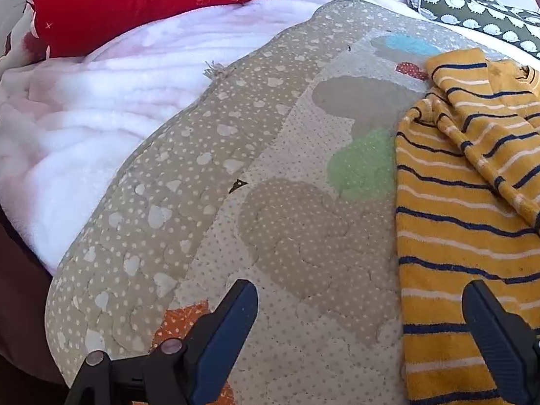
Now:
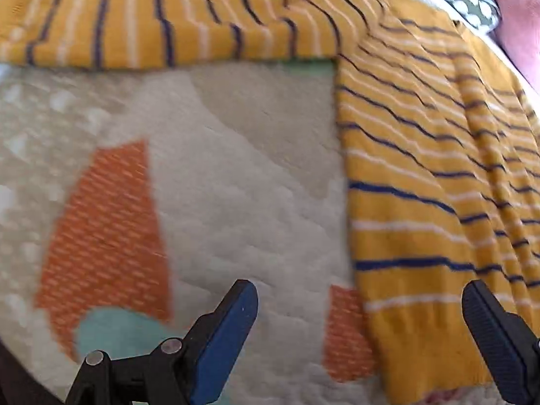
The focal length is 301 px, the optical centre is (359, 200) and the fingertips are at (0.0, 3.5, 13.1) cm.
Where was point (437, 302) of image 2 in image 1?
out of view
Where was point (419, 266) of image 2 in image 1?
[474, 399]
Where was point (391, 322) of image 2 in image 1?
out of view
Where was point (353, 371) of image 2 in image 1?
out of view
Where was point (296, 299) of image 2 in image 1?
out of view
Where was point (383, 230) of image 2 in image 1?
[439, 369]
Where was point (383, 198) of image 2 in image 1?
[438, 337]
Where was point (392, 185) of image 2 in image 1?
[450, 320]
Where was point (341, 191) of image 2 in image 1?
[396, 334]
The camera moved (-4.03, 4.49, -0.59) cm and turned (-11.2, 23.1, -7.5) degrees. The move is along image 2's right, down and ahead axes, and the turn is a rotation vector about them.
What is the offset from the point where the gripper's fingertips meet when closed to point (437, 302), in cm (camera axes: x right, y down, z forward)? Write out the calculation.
Match in image 1: out of view, so can't triangulate
Estimated depth: about 15.6 cm
Right of the camera: about 4.3 cm
Down from the camera: about 5.7 cm
Offset = (right, down, depth) - fingertips = (4.3, 5.7, 15.6) - (0.0, 3.5, 13.1) = (4.3, 2.2, 2.5) cm
Would the fingertips close on that exact spot? no
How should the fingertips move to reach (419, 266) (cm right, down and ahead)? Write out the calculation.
Match in image 1: (474, 399)
Lens distortion: too large to triangulate
Estimated depth: about 16.1 cm
Right of the camera = (x - centre x) * depth / focal length = (419 - 359) * 16.1 / 301 = 3.2 cm
Down from the camera = (y - centre y) * depth / focal length = (266 - 200) * 16.1 / 301 = 3.5 cm
Offset = (right, down, depth) - fingertips = (3.2, 3.5, 16.1) - (0.0, 3.5, 13.1) = (3.2, 0.0, 3.0) cm
Would the fingertips close on that exact spot? no
